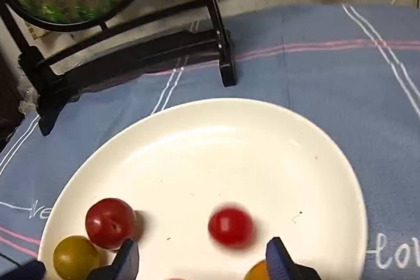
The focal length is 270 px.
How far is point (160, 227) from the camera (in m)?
0.213
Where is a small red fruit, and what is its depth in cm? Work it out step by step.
Location: (230, 227)
Edge pixels: (218, 243), (248, 213)
Size in the image = √((248 - 218)² + (243 - 213)²) = 42 px
Actual size ≈ 2.7 cm
Depth = focal length · actual size / size in the image = 270 · 2.7 / 42 = 17.4 cm
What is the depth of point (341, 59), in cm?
28.1
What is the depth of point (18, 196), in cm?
32.0
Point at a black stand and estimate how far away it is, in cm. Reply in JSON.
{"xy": [148, 53], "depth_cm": 38.4}
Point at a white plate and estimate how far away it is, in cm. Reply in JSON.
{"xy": [295, 135], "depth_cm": 20.5}
